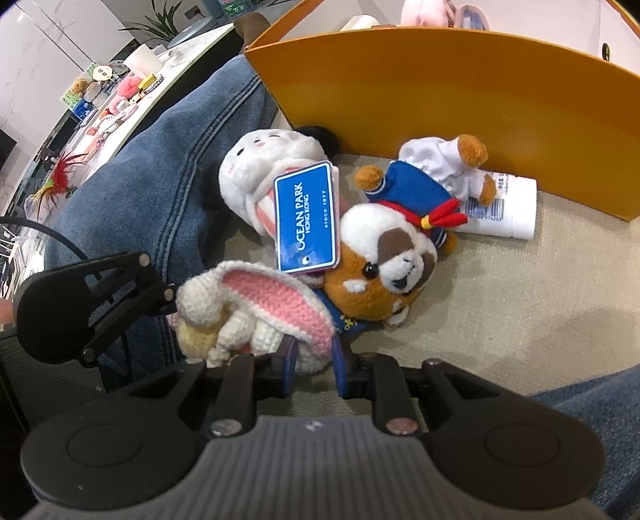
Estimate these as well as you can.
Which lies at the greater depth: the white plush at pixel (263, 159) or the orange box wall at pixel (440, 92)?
I think the white plush.

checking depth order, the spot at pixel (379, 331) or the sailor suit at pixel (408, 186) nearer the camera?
That would be the sailor suit at pixel (408, 186).

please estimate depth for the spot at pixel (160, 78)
It's about 628mm away.

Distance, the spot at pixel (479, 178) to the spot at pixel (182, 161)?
Straight line: 230mm.

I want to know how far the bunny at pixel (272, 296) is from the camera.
The camera is 158mm from the bunny at pixel (272, 296).

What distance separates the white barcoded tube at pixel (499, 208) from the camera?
152mm, roughly.

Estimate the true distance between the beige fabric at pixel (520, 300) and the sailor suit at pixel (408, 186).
Just about 102mm.

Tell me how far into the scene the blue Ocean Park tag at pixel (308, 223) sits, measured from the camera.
Around 161mm.

